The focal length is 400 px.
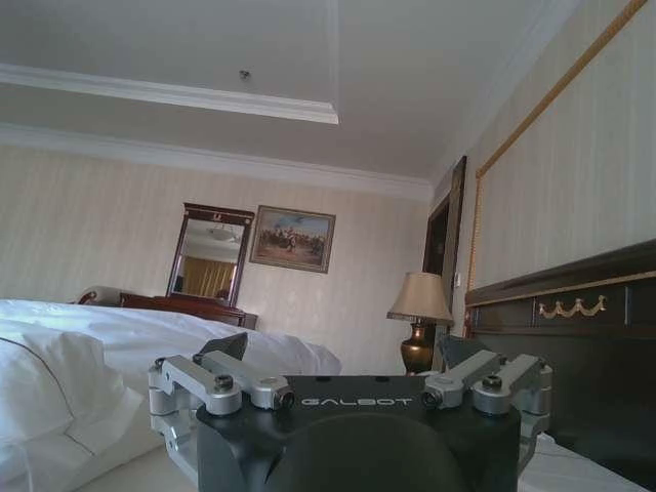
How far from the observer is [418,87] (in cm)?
253.2

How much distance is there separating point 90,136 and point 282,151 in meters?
2.064

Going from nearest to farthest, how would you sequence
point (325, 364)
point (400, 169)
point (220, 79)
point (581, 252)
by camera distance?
point (581, 252) < point (325, 364) < point (220, 79) < point (400, 169)

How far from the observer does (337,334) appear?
3.707 meters

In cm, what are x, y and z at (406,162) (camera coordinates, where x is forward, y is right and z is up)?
(361.6, 74.6, 77.1)

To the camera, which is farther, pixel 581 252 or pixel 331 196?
pixel 331 196

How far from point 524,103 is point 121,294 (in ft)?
10.806

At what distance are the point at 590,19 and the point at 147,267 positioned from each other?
3790mm

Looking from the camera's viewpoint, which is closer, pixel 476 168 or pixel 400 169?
pixel 476 168

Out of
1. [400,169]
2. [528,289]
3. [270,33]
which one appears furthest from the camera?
[400,169]

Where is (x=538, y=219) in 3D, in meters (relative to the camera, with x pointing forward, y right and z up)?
(1.539, 0.828, 0.109)

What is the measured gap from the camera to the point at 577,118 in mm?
1355

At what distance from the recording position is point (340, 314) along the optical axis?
3.744 m

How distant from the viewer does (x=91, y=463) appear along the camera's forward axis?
525 millimetres

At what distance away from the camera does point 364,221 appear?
3.898m

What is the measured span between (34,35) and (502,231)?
3.318 meters

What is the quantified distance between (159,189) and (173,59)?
1550 mm

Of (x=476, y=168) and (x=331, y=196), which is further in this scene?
(x=331, y=196)

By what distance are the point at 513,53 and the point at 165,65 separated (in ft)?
7.593

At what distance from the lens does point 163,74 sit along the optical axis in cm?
303.3

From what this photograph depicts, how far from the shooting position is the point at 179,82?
3112mm

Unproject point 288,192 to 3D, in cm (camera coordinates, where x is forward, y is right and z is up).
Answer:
(399.2, -34.5, 55.4)

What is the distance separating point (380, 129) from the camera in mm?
3128
